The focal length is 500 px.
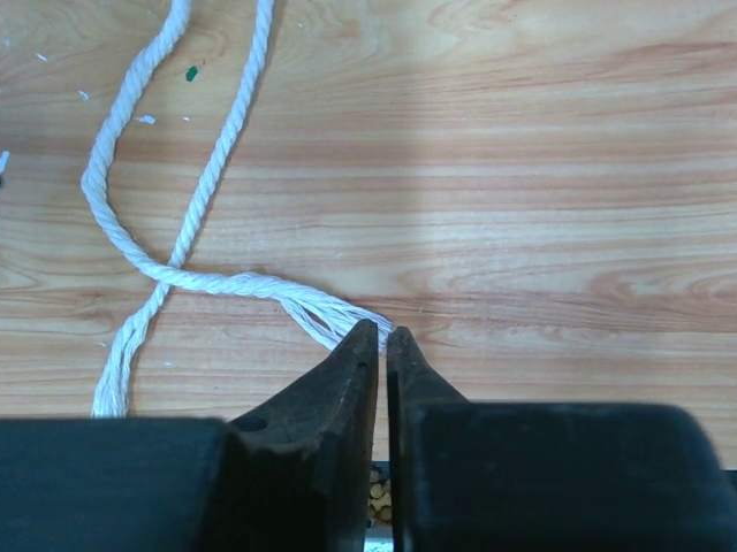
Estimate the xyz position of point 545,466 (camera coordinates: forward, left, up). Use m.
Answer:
(0.031, -0.012, -0.012)

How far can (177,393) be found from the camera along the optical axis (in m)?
0.210

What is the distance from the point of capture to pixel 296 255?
0.198 meters

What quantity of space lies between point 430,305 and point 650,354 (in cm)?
9.0

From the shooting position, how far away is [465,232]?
190 millimetres

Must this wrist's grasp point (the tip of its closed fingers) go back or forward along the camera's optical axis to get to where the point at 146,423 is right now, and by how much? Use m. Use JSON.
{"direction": "back", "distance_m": 0.114}

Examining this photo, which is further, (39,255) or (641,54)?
(39,255)

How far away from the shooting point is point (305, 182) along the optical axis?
19.4 cm

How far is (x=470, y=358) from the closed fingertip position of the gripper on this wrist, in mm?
61

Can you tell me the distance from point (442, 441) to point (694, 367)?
200 mm

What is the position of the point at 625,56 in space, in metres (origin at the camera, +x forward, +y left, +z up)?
(0.177, -0.096, 0.082)

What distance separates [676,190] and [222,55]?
0.181 metres

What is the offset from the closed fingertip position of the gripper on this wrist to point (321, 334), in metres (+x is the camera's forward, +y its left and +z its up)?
(0.050, 0.022, -0.006)

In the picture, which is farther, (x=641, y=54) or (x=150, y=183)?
(x=150, y=183)

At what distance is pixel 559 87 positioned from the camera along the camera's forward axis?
18.0 centimetres

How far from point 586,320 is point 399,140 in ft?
0.333

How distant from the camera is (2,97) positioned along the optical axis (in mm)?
202

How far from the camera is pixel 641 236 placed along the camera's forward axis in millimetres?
184

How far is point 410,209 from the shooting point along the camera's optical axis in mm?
191

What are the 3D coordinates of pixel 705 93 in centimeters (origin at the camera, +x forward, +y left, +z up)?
(17.5, -12.6, 6.8)

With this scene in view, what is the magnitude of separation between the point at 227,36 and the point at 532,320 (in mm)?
161

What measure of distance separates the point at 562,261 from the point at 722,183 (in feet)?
0.220

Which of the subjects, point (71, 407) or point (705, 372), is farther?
point (71, 407)

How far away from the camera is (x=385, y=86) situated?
0.612 feet

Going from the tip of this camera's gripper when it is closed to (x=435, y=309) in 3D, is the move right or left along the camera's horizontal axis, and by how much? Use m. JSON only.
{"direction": "right", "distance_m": 0.023}
